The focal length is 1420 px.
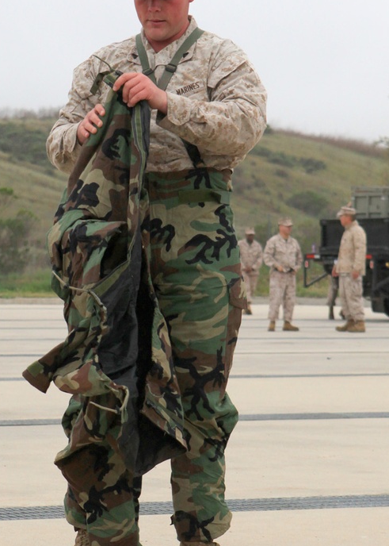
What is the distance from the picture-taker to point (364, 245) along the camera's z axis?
19042mm

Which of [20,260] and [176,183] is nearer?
[176,183]

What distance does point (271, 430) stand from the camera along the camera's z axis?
7787 millimetres

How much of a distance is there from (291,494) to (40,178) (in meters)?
70.7

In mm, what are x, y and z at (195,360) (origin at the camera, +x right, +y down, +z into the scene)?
(2, 261, 4247)

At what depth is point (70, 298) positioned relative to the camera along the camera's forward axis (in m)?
4.17

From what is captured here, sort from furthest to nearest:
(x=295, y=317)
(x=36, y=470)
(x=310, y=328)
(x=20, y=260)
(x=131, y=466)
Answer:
1. (x=20, y=260)
2. (x=295, y=317)
3. (x=310, y=328)
4. (x=36, y=470)
5. (x=131, y=466)

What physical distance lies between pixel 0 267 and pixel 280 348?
23.1 meters

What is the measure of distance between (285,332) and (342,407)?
9422 mm

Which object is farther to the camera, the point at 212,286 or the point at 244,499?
the point at 244,499

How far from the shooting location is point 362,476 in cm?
622

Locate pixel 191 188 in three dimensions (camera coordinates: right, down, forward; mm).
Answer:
(-10, -256, 4308)

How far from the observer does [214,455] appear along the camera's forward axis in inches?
169

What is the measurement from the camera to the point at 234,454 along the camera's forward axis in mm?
6815

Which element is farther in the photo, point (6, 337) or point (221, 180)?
point (6, 337)

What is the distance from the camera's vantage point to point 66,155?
14.6 ft

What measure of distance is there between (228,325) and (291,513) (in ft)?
4.20

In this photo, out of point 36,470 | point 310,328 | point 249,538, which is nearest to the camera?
point 249,538

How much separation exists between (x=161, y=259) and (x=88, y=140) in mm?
415

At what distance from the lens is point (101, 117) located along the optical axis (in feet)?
13.7

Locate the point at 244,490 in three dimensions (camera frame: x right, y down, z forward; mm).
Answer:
(203, 882, 5799)

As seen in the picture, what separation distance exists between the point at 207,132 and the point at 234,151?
134 mm

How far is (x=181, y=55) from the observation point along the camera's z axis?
4.41 m
